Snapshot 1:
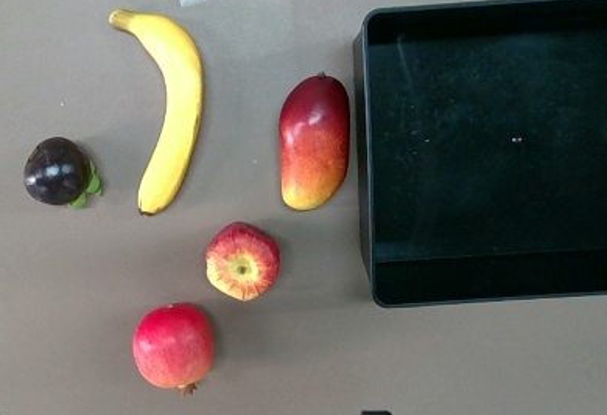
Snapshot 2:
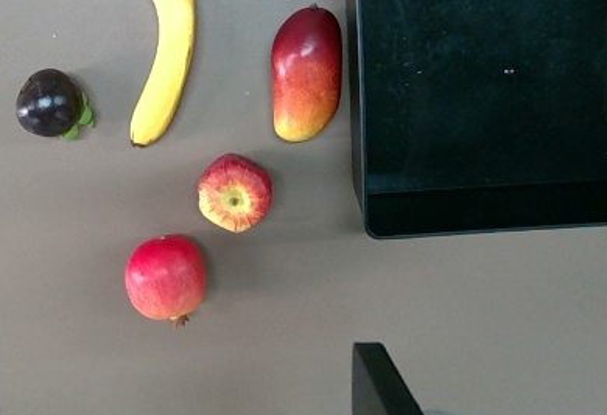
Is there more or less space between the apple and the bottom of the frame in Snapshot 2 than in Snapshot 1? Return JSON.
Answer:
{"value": "more"}
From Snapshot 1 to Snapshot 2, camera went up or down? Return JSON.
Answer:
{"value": "down"}
